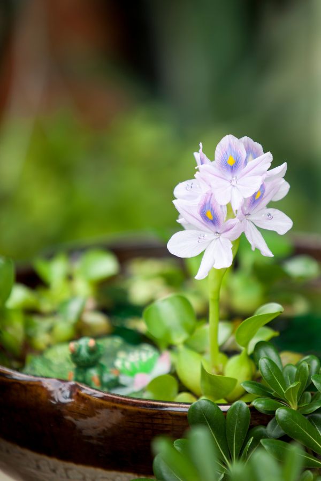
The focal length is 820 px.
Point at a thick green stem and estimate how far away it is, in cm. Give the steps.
Location: (215, 310)
Endpoints: (212, 370), (234, 240)
Apparent size = √((234 − 212)² + (370 − 240)²) = 132 px
Real size ≈ 7.6 cm
Distance = focal length × real size / apparent size = 820 × 7.6 / 132 = 47.2 cm
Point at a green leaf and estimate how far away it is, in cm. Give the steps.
Location: (212, 423)
Endpoints: (197, 401), (228, 464)
Apparent size = √((228 − 197)² + (464 − 401)²) = 70 px
Real size ≈ 3.6 cm
Distance = focal length × real size / apparent size = 820 × 3.6 / 70 = 42.2 cm
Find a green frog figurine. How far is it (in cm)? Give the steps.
Location: (91, 365)
Endpoints: (74, 341), (108, 389)
Apparent size = √((108 − 74)² + (389 − 341)²) = 59 px
Real size ≈ 3.7 cm
Distance = focal length × real size / apparent size = 820 × 3.7 / 59 = 51.4 cm
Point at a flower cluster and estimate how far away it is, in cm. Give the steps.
Location: (228, 203)
Endpoints: (196, 278), (262, 149)
Apparent size = √((262 − 196)² + (278 − 149)²) = 145 px
Real size ≈ 7.9 cm
Distance = focal length × real size / apparent size = 820 × 7.9 / 145 = 44.7 cm
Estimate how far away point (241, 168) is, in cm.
44.8
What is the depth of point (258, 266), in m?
0.66
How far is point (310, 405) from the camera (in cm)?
43.5
